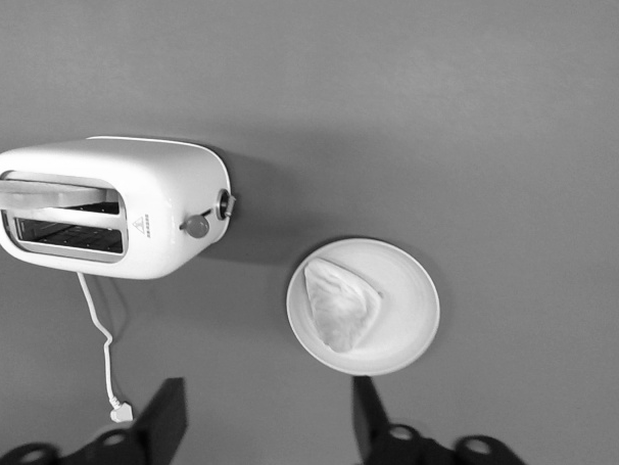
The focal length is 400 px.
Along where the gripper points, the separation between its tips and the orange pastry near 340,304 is 33 cm.
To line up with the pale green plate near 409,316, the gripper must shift right.
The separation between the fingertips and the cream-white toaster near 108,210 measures 32 cm.
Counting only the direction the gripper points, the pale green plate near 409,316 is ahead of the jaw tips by 36 cm.
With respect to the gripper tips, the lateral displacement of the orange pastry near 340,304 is 6 cm right.
